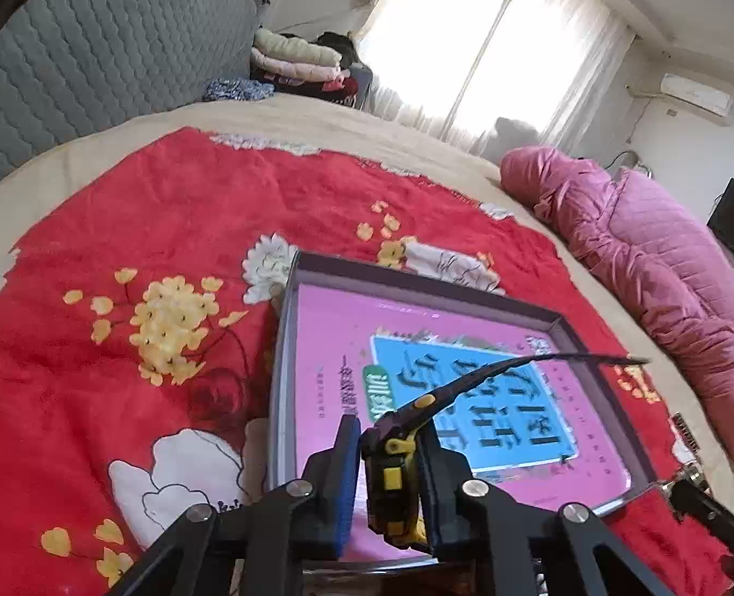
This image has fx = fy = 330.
<question>How far is the shallow grey box @ (279, 371) from me, looking through this camera? A rough figure will do. Tell me briefly.</question>
<answer>The shallow grey box @ (279, 371) has a depth from the camera of 174 mm.</answer>
<question>What's the distance to the pink book @ (333, 361) from the camera position? A rough figure will do. Tell me briefly.</question>
<answer>The range from the camera to the pink book @ (333, 361) is 219 mm.</answer>
<question>what is distance of the spot at pixel (167, 433) to the camera
A rough figure will do. Tell me briefly.</question>
<answer>The spot at pixel (167, 433) is at a depth of 138 mm.</answer>
<question>Find the distance between the pink quilt @ (647, 263) and the camera. A rough figure will do. Tell me briefly.</question>
<answer>The estimated depth of the pink quilt @ (647, 263) from the camera is 618 mm.</answer>
<question>Measure the straight-line distance from the shallow grey box @ (279, 371) to the pink quilt @ (647, 263). A rough figure will do. Tell me briefly.</question>
<answer>Between the shallow grey box @ (279, 371) and the pink quilt @ (647, 263), the distance is 886 mm.</answer>
